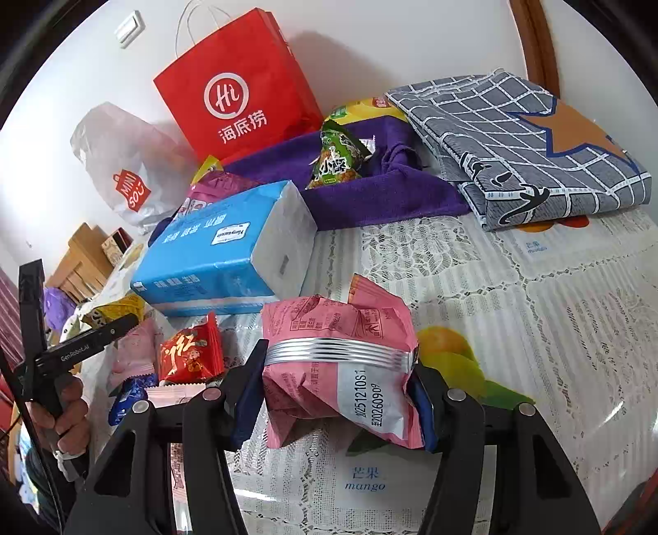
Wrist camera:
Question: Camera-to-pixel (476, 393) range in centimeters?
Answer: Roughly 9.5 cm from the viewpoint.

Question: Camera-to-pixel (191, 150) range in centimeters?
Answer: Roughly 41.0 cm from the viewpoint.

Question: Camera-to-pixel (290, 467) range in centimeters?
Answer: Roughly 9.5 cm from the viewpoint.

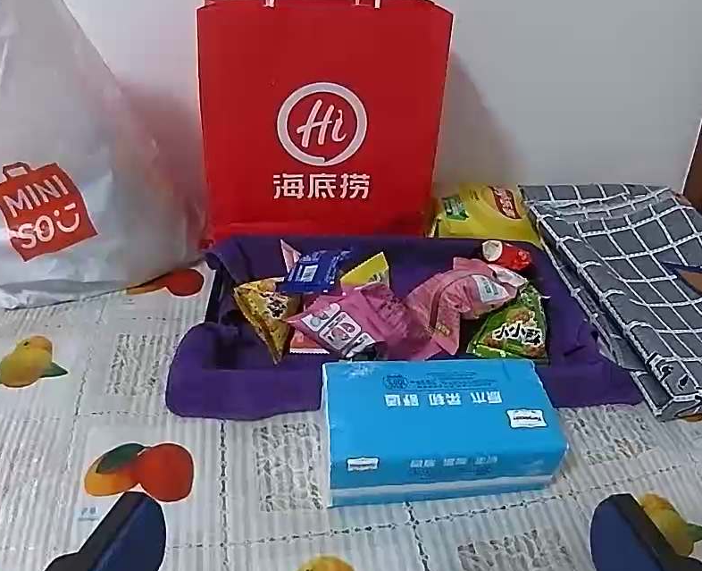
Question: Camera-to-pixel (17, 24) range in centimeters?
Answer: Roughly 33.1 cm from the viewpoint.

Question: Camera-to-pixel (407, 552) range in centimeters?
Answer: Roughly 31.5 cm from the viewpoint.

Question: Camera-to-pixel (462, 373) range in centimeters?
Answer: Roughly 36.8 cm from the viewpoint.

